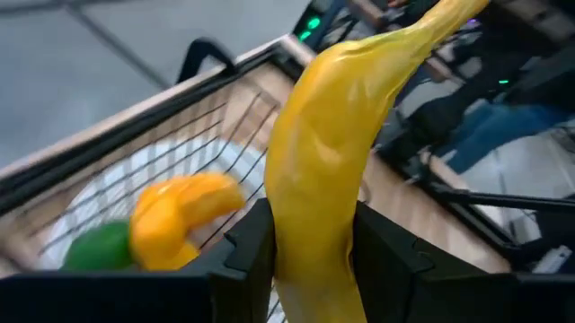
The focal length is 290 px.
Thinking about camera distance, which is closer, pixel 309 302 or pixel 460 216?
pixel 309 302

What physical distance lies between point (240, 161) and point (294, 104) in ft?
1.181

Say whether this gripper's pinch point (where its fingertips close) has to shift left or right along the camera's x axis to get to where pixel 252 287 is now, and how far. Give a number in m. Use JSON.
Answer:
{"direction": "left", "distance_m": 0.018}

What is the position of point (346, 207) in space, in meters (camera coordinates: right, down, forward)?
(0.018, 0.014, 0.090)

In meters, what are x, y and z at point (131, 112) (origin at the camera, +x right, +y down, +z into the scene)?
(-0.213, -0.070, 0.391)

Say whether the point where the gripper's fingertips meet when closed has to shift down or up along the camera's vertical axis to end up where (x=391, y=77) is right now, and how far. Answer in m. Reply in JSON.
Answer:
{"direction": "up", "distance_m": 0.046}

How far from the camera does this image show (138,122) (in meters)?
0.386

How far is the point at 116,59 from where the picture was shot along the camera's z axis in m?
1.605

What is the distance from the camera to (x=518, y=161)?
3.333 meters

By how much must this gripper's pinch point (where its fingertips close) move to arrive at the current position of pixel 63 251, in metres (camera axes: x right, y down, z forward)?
(-0.225, 0.064, 0.163)

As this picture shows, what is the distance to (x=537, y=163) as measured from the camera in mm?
3533

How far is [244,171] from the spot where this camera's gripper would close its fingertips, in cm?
33.5

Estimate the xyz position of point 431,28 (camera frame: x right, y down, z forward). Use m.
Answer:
(0.046, -0.044, 0.093)

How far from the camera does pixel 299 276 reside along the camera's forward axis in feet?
0.305

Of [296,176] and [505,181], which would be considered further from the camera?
[505,181]

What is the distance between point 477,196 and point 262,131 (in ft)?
1.571

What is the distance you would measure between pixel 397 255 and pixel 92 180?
0.353m

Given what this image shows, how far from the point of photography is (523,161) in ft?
11.109

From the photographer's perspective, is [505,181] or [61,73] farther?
[505,181]

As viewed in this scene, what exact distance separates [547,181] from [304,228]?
4394mm

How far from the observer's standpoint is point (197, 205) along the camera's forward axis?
313 millimetres

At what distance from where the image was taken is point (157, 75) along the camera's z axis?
1692 mm

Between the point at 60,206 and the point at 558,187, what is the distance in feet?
15.019

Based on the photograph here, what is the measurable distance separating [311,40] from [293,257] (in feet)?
6.468

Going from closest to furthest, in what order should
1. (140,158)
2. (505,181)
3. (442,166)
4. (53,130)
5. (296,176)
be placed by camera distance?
(296,176)
(140,158)
(442,166)
(53,130)
(505,181)

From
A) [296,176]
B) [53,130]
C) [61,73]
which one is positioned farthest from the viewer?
[61,73]

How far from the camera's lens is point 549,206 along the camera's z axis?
21.86 inches
